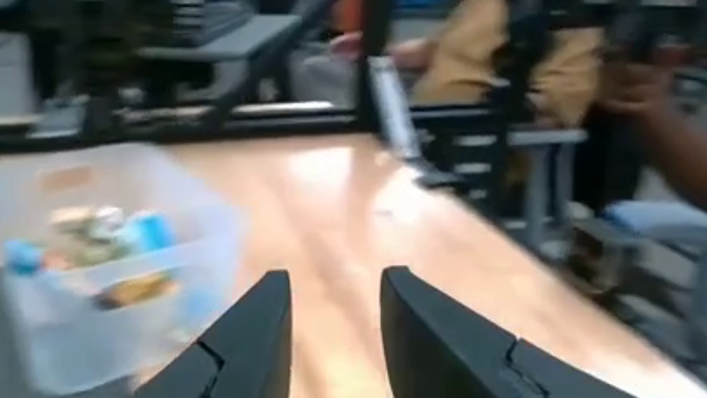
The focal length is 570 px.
In this image, the depth of the spot at pixel <213, 30> is roughly 1.095 metres.
Relative to the camera, the spot at pixel <697, 238> sits at a depth of 0.978 metres.
The camera's distance to the spot at pixel <583, 264> comes out to 0.445 metres.
